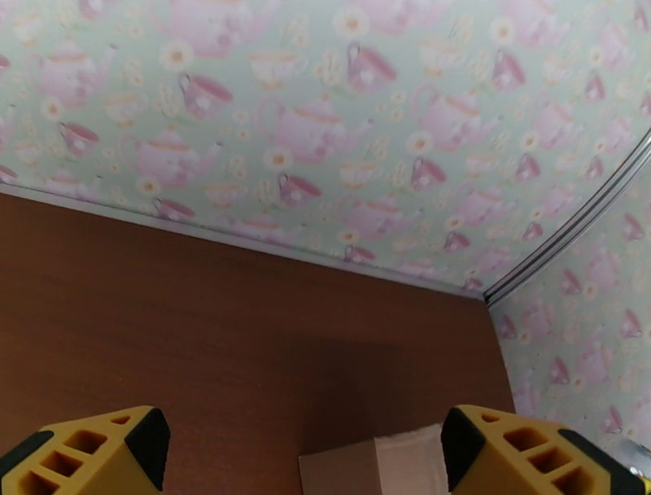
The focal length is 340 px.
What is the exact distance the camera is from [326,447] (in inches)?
14.69

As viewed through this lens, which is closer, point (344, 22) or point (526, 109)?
point (344, 22)

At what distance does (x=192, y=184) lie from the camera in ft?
1.48

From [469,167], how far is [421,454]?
40.3cm

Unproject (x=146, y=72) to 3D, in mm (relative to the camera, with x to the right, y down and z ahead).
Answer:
(-182, -207, 311)

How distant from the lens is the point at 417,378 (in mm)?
497

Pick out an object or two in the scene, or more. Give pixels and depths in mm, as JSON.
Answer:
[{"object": "box", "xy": [374, 468], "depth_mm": 222}]

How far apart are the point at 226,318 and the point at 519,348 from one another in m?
0.65

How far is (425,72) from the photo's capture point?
1.125ft

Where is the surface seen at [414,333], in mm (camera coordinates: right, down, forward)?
(180, 132, 554)

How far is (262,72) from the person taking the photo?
13.26 inches

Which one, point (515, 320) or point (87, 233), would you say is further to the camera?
point (515, 320)

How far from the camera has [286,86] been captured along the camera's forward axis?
35.4cm

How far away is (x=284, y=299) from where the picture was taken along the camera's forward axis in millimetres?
482

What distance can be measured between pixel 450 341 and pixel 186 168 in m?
0.53

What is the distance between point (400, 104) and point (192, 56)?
251 mm

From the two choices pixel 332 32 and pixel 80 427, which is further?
pixel 332 32

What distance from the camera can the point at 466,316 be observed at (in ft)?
2.12
